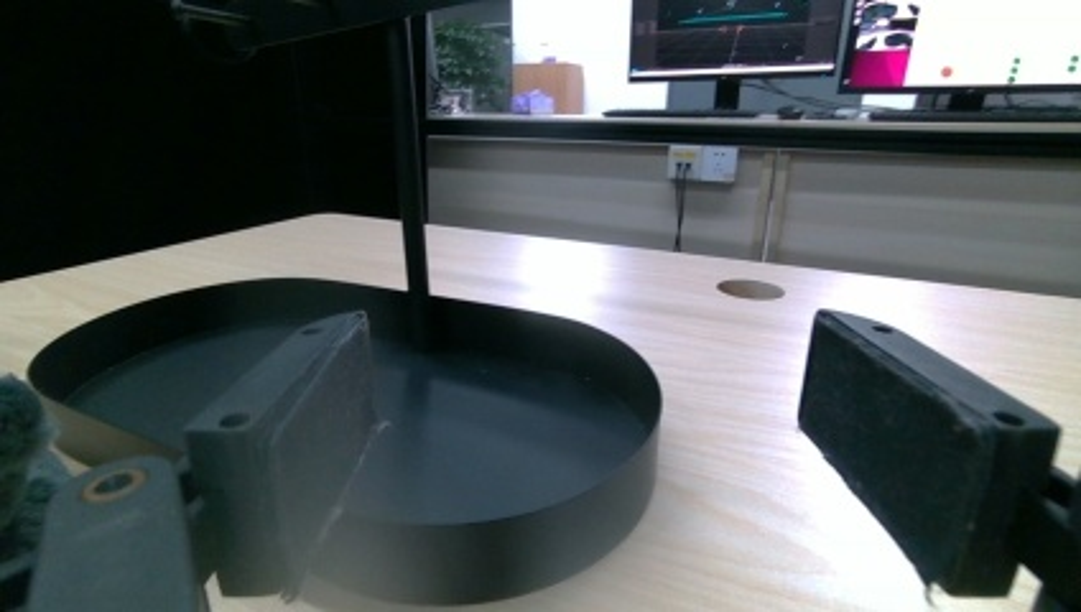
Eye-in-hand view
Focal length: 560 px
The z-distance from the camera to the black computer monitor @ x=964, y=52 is 51.7 inches.
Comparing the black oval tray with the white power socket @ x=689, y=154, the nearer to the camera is the black oval tray.
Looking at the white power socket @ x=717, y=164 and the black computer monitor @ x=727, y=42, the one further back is the black computer monitor.
